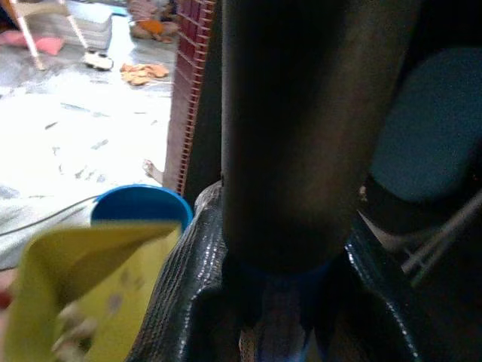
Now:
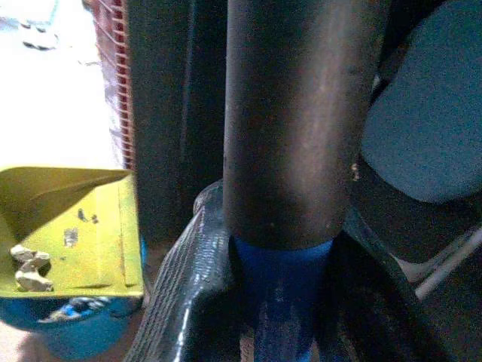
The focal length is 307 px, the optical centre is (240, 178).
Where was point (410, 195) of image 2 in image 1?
[402, 196]
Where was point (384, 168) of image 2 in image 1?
[383, 175]
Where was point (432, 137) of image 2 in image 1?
[419, 152]
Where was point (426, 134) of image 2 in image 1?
[414, 150]
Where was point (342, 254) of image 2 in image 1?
on the gripper
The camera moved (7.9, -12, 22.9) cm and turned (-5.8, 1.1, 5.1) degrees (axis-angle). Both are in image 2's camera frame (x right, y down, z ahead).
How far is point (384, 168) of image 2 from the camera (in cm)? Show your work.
Same point in image 1: (383, 175)
Lens distortion: small
With the camera's turn undone = (383, 175) rotated by (5.8, -1.1, -5.1) degrees = (375, 132)
Disparity in y = 132 − 168 = -36 px
Pixels from centre = 132 − 178 = -46 px
Depth = (focal length × move down − pixels from centre × move ahead) / disparity = (307 × (-12) − (-46) × 22.9) / (-36) = (-3684 − (-1053.4)) / (-36) = -2630.6 / (-36) = 73.1 cm
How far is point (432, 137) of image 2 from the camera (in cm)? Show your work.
Same point in image 1: (419, 152)
Lens distortion: small
With the camera's turn undone = (419, 152) rotated by (5.8, -1.1, -5.1) degrees = (410, 105)
Disparity in y = 105 − 137 = -32 px
Pixels from centre = 105 − 178 = -73 px
Depth = (focal length × move down − pixels from centre × move ahead) / disparity = (307 × (-12) − (-73) × 22.9) / (-32) = (-3684 − (-1671.7)) / (-32) = -2012.3 / (-32) = 62.9 cm
